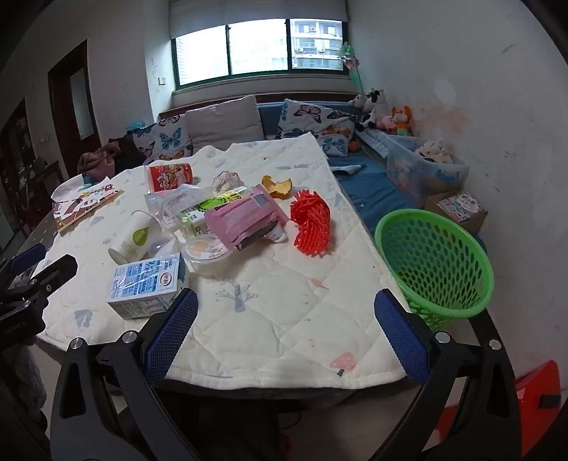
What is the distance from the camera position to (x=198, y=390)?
0.549 ft

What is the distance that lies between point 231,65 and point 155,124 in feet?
3.990

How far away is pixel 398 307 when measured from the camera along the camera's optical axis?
88 mm

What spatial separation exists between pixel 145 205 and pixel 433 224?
0.679m

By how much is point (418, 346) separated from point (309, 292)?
0.195 m

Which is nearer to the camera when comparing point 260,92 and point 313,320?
point 313,320

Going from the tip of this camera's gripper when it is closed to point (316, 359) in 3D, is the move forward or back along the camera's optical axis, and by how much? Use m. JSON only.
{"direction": "forward", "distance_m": 0.057}

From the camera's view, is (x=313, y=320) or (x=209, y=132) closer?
(x=313, y=320)

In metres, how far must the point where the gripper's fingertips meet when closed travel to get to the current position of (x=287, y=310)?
0.120

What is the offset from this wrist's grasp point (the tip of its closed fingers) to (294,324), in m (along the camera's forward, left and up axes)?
(0.090, -0.008, -0.067)

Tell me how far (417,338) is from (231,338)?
19.2 centimetres

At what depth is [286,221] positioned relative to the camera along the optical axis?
0.364m

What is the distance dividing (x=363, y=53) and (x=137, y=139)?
2274 millimetres

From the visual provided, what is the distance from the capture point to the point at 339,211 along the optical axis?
1.255 feet

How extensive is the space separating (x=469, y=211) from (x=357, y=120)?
119.9 cm

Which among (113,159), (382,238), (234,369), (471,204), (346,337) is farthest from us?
(113,159)

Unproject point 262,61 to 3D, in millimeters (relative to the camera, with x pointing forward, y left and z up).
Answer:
(1972, 278, 1934)

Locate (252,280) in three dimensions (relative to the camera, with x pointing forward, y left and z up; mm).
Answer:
(271, 43, -65)

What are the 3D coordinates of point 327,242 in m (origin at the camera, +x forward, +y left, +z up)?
(0.293, -0.055, -0.018)

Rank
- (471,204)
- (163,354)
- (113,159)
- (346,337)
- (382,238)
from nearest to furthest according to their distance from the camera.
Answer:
(163,354) < (346,337) < (382,238) < (471,204) < (113,159)

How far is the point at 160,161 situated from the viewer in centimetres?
68.2

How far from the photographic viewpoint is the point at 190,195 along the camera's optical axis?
1.369 ft

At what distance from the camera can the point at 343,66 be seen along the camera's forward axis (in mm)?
2018

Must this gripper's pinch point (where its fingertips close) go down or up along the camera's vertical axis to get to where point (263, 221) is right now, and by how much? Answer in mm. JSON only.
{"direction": "up", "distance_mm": 48}

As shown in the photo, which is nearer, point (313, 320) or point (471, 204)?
point (313, 320)

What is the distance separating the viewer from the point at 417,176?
0.869 metres

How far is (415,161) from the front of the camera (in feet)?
2.794
